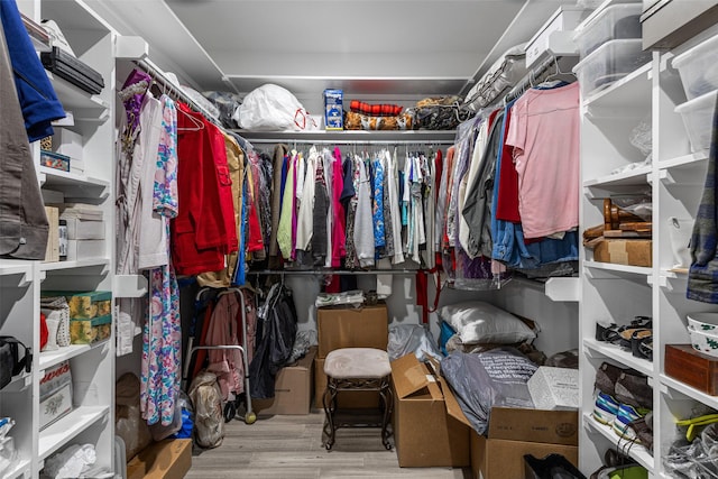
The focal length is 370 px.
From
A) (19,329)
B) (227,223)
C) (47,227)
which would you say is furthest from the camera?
(227,223)

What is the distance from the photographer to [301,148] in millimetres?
2980

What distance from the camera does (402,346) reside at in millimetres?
2744

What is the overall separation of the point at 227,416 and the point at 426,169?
2.20 m

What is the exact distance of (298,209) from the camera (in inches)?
102

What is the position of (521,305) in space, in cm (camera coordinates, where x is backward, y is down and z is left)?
(-262, 47, -114)

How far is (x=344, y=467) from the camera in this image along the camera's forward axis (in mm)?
2062

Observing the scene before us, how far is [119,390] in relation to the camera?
1.79 metres

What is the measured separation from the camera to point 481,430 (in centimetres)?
166

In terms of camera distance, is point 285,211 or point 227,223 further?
point 285,211

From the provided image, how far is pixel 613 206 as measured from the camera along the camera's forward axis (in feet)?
4.38

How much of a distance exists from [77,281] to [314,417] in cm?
176

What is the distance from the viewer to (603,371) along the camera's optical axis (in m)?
1.44

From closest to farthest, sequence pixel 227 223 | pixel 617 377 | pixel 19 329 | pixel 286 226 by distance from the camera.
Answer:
pixel 19 329
pixel 617 377
pixel 227 223
pixel 286 226

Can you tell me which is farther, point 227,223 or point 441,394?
point 441,394

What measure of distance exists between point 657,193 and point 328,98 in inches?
85.9

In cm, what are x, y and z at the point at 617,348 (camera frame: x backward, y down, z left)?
(-136, 40, -95)

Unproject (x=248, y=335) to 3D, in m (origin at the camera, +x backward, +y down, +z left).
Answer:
(-2.63, 0.68, 0.78)

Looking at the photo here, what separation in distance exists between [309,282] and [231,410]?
110cm

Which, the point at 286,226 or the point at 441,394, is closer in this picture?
the point at 441,394

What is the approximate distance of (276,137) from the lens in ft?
9.29

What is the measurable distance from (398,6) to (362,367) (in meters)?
2.28

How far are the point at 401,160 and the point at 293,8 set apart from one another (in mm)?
1339
